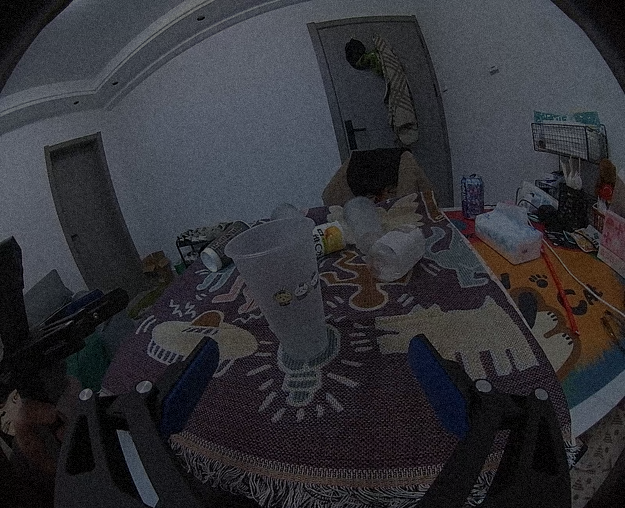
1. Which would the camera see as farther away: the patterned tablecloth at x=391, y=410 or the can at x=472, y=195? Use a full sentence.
Of the patterned tablecloth at x=391, y=410 and the can at x=472, y=195, the one farther from the camera is the can.
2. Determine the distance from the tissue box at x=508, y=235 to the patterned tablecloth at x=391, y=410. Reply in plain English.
Straight-line distance, the tissue box at x=508, y=235 to the patterned tablecloth at x=391, y=410: 367 millimetres.
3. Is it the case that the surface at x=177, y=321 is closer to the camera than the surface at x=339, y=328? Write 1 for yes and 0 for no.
0
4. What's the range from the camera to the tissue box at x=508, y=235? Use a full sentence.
The tissue box at x=508, y=235 has a depth from the camera of 324 millimetres.
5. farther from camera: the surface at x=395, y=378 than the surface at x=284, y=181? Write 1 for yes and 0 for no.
0
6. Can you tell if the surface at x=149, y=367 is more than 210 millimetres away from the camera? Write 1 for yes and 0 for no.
1
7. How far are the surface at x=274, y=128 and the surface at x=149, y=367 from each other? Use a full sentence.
The distance separating the surface at x=274, y=128 and the surface at x=149, y=367 is roughly 1874 millimetres.
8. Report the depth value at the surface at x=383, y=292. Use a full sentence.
Along the camera's viewing axis, the surface at x=383, y=292 is 352 millimetres out.
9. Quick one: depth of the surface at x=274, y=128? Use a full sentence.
Along the camera's viewing axis, the surface at x=274, y=128 is 1669 millimetres out.
